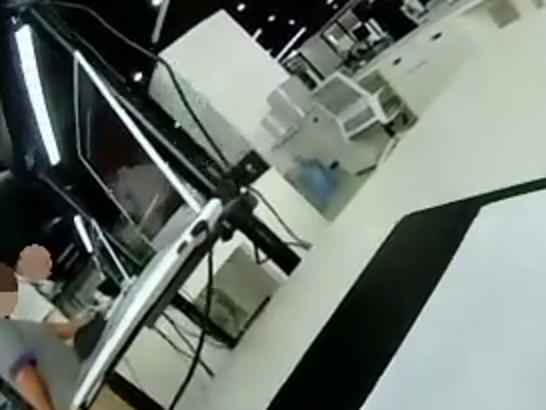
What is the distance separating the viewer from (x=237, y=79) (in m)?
4.46

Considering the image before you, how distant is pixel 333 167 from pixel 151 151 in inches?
137.65

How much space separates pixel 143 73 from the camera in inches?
185.16

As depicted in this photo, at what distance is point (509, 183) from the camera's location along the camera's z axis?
0.28 m

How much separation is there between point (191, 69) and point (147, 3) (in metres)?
0.95

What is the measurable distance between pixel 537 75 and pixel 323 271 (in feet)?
1.16

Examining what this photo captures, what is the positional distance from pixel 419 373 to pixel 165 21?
4811 millimetres

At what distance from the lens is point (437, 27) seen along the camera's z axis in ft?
7.50

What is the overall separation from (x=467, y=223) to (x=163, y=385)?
5.556 feet

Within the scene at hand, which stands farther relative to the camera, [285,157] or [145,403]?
[285,157]

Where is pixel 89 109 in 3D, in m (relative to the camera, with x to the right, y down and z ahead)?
(-0.243, -0.135, 0.511)

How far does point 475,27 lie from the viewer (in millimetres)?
2189

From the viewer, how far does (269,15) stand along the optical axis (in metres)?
5.21

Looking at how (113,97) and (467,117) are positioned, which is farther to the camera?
(467,117)

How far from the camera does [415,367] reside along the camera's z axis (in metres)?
0.20

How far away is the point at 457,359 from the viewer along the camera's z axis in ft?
0.60

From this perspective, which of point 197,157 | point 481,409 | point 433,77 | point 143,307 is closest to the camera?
point 481,409

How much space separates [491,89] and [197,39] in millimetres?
4539

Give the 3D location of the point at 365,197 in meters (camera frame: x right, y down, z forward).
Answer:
(0.121, -0.012, 0.552)

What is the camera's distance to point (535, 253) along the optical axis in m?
0.20

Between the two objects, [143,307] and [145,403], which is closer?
[143,307]

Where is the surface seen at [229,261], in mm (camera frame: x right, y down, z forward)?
(-219, 270, 2068)

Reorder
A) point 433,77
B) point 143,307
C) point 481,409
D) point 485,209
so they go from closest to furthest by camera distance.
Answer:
point 481,409 → point 485,209 → point 143,307 → point 433,77
